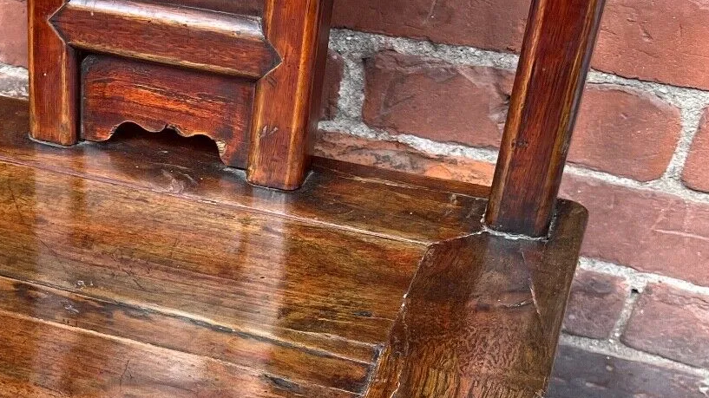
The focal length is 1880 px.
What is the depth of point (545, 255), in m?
0.981
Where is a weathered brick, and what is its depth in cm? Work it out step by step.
Pixel: (488, 102)
Edge pixels: (365, 86), (677, 141)
Size in pixels = √((677 - 365)² + (141 - 86)²) = 317 px
True size ≈ 19.7 cm
Depth = focal length × true size / size in pixels = 1880 × 19.7 / 317 = 116.8 cm
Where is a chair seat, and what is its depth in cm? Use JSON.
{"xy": [78, 384], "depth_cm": 89.8}
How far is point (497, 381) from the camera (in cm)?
90.0
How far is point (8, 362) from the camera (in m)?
0.911
